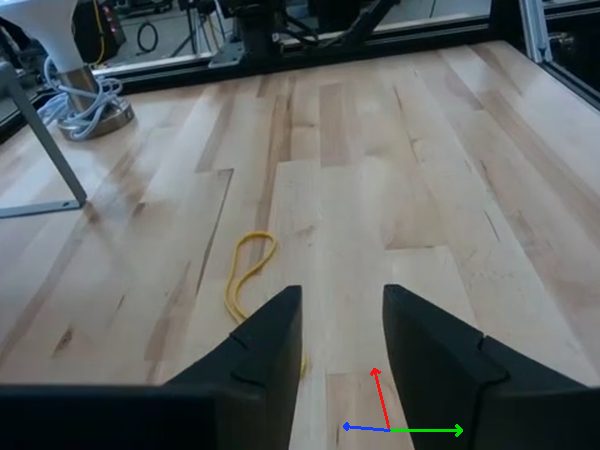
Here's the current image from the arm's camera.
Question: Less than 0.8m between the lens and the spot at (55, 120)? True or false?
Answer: True

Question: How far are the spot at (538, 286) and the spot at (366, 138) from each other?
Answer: 0.231m

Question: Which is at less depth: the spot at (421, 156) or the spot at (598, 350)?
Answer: The spot at (598, 350)

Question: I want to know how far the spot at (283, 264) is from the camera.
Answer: 0.289m

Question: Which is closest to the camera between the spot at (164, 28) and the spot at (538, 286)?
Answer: The spot at (538, 286)

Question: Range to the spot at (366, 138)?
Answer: 0.417m

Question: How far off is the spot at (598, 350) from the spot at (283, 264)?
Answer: 0.190m

